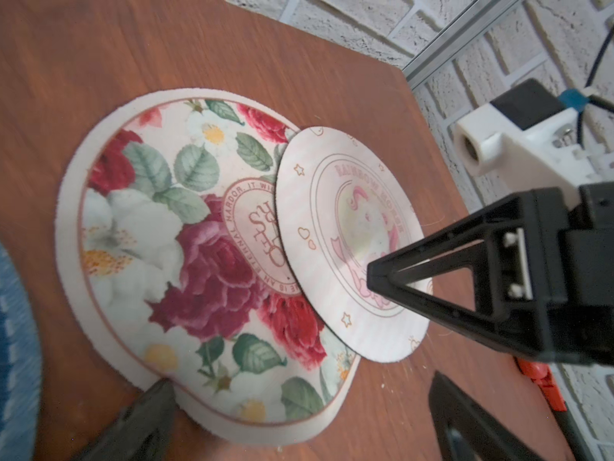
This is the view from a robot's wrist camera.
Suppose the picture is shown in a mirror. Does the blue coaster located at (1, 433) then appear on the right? yes
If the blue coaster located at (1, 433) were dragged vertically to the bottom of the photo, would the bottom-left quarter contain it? yes
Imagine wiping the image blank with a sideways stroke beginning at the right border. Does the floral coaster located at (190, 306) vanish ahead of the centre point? no
